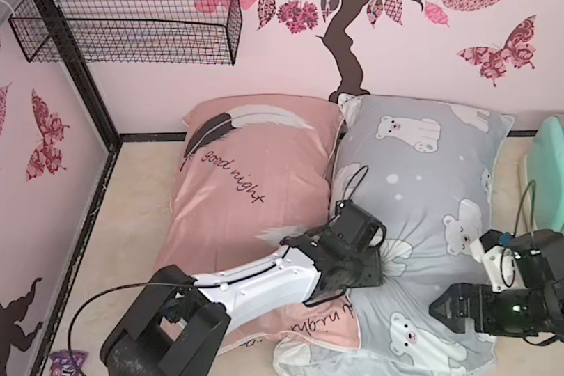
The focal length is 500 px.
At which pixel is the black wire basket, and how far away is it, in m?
(173, 23), 0.819 m
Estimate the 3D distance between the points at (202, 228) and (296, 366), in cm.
29.3
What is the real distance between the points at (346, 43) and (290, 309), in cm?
59.2
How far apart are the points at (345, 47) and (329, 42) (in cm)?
3.8
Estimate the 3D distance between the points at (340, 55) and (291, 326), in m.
0.61
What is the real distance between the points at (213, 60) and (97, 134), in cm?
48.7
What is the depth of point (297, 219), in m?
0.90
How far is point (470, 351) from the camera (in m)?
0.83
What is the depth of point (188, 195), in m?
0.96
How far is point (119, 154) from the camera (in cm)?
121.6
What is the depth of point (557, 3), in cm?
104.5
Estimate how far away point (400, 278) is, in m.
0.86
